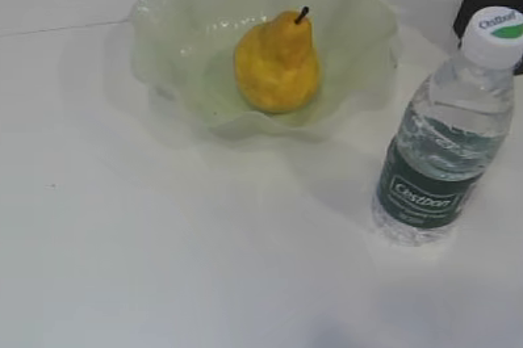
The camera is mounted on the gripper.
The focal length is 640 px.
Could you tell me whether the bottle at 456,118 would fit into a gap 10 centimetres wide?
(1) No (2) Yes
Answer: 2
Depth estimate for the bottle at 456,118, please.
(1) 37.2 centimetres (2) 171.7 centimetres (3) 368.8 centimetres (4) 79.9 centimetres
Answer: 1
